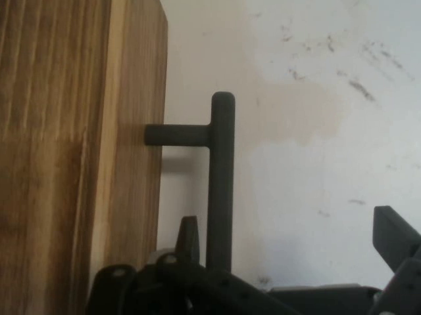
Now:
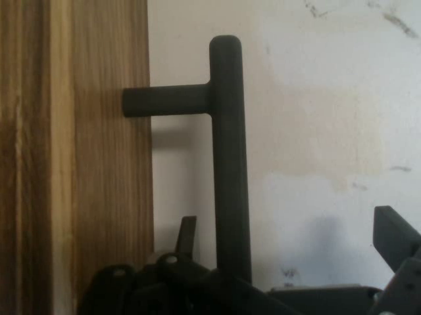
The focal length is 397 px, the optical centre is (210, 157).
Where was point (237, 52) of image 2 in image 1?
[232, 104]
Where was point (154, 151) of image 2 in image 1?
[162, 174]
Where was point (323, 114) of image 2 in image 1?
[298, 154]
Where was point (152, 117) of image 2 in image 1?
[163, 148]
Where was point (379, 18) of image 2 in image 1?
[345, 84]
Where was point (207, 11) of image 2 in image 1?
[213, 68]
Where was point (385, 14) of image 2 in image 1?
[350, 81]
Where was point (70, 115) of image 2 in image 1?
[114, 140]
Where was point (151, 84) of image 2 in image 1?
[164, 123]
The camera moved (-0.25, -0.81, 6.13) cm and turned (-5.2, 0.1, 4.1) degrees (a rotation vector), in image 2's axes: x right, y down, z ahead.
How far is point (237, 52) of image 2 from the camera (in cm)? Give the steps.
Same point in image 1: (232, 104)
Lens distortion: small
With the camera's turn undone = (232, 104) rotated by (5.2, -0.1, -4.1) degrees = (226, 65)
Shift in y = 65 − 52 = 13 px
Pixels from centre = 65 − 157 = -92 px
Depth = (focal length × move down − pixels from centre × move ahead) / shift = (397 × (-0.81) − (-92) × 6.13) / 13 = (-321.57 − (-563.96)) / 13 = 242.39 / 13 = 18.6 cm
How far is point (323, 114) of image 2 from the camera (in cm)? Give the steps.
Same point in image 1: (298, 154)
Lens distortion: small
With the camera's turn undone = (298, 154) rotated by (5.2, -0.1, -4.1) degrees = (296, 112)
Shift in x = 296 − 323 = -27 px
Pixels from centre = 296 − 210 = 86 px
Depth = (focal length × move right − pixels from centre × move ahead) / shift = (397 × (-0.25) − 86 × 6.13) / (-27) = (-99.25 − 527.18) / (-27) = -626.43 / (-27) = 23.2 cm
